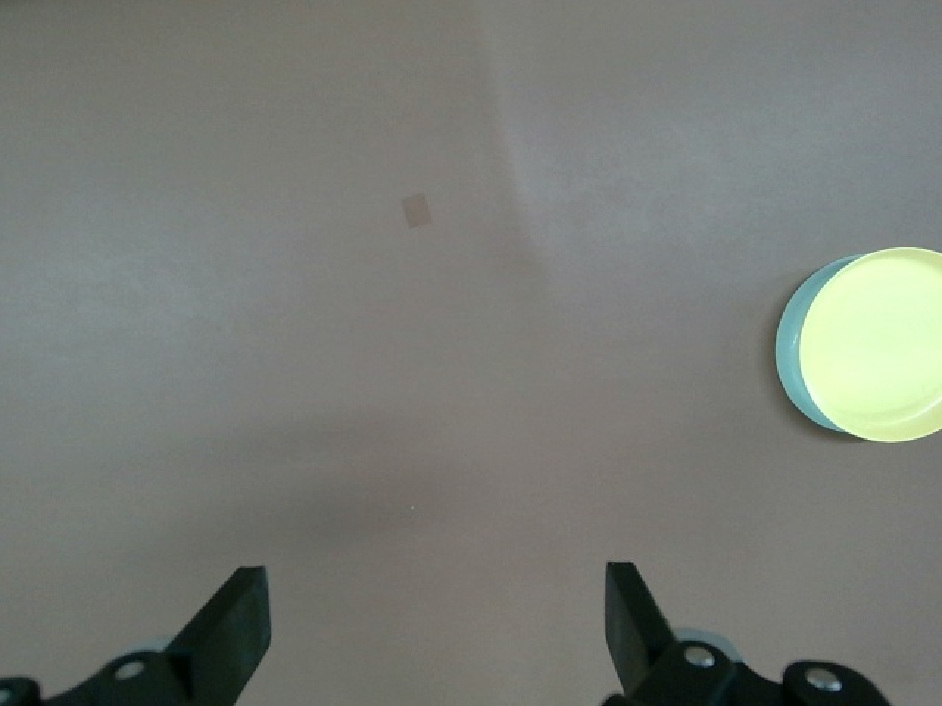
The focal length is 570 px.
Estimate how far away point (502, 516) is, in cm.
59.6
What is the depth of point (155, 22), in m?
0.547
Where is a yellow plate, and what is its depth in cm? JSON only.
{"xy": [872, 331], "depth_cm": 54.7}
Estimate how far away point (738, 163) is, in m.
0.549
